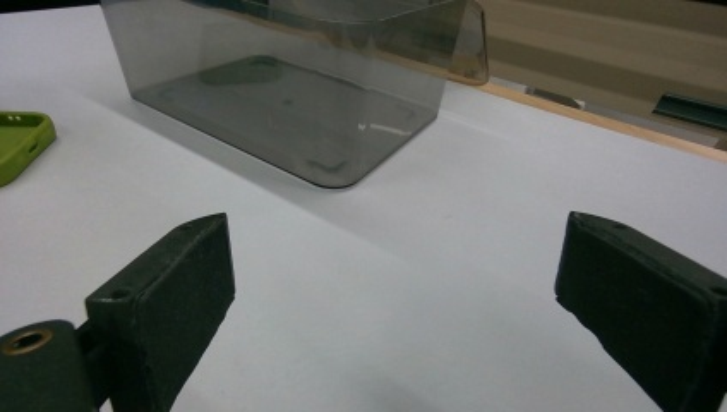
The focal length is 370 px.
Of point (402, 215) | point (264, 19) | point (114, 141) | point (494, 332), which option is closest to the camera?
point (494, 332)

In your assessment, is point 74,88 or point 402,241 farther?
point 74,88

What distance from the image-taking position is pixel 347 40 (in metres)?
0.181

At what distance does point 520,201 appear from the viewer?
0.243 m

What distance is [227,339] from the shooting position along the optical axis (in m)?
0.150

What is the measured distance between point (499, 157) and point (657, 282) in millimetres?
231

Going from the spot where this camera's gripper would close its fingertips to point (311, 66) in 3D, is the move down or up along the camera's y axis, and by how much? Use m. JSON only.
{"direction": "up", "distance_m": 0.079}

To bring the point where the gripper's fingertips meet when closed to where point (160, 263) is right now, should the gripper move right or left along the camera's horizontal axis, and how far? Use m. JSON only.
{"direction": "left", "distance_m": 0.046}

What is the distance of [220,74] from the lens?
0.231m

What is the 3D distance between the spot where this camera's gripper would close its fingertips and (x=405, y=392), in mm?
69

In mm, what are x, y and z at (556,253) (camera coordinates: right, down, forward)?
(108, 27, 207)

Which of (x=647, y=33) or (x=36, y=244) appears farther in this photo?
(x=647, y=33)

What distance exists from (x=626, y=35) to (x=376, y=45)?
4.205 ft

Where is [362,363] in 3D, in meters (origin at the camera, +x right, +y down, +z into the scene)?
(0.000, 0.062, 0.147)

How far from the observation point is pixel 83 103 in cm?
29.4

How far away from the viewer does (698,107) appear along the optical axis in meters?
1.095

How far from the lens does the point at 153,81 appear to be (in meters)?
0.276

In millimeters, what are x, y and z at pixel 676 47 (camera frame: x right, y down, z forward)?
(893, -451, 1056)

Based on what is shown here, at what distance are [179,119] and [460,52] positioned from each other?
0.865ft

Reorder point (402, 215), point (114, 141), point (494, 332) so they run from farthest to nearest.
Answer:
point (114, 141)
point (402, 215)
point (494, 332)

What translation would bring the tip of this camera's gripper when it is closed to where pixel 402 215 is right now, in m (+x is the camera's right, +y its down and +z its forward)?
(0.014, -0.001, 0.109)

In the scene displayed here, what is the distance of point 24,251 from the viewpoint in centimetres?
17.4

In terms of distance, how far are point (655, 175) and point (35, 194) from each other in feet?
1.368

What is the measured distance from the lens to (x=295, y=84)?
0.667ft

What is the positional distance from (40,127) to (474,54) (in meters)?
0.355

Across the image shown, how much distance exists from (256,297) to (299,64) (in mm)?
119
